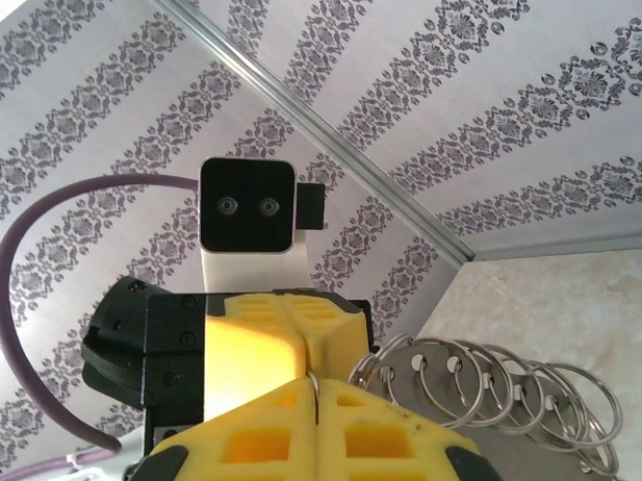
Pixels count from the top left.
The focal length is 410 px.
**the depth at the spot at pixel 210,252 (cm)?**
17.9 centimeters

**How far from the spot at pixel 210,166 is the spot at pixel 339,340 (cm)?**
10.1 centimeters

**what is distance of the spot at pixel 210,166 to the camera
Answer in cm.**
17.4 centimeters

